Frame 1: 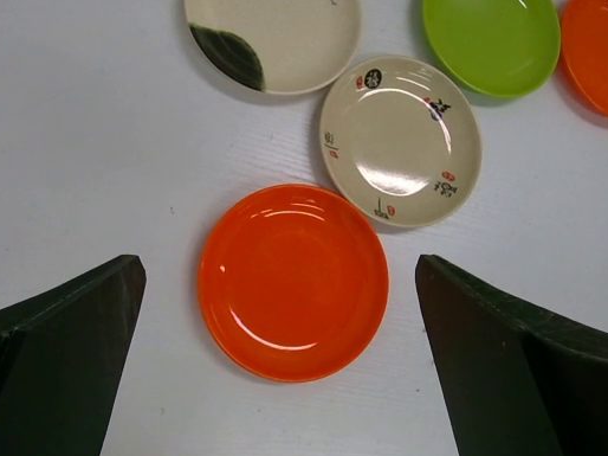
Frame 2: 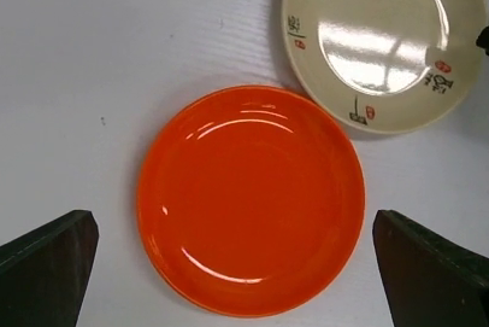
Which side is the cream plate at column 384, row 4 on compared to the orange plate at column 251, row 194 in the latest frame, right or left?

right

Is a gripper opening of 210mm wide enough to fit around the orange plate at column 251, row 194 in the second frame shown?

Yes.

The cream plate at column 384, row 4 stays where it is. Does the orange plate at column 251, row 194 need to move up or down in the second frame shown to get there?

up

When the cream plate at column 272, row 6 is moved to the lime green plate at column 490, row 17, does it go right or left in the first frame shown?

right

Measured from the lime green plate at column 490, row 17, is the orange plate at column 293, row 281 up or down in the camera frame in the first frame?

down

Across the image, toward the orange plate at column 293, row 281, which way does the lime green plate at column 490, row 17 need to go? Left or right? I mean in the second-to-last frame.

left

